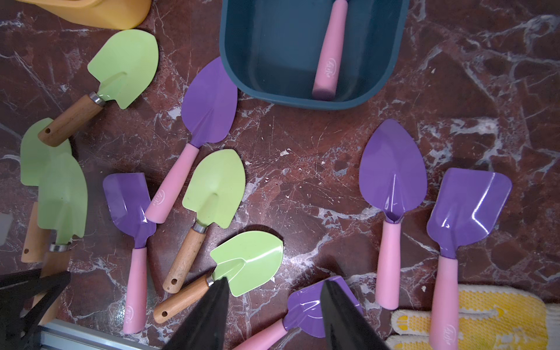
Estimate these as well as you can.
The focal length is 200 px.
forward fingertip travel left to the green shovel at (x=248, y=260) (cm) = 13.3
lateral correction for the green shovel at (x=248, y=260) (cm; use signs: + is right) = -3.7
